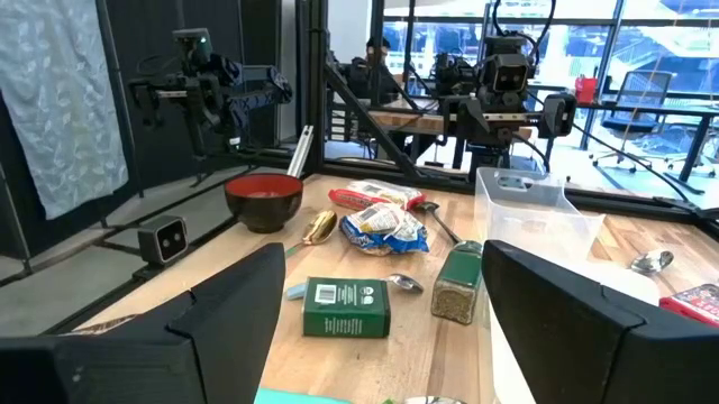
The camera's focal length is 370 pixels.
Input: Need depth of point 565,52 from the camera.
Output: 164.7 inches
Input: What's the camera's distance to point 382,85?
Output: 92.7 inches
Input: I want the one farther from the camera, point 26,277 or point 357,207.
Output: Point 26,277
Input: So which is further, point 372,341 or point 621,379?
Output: Point 372,341
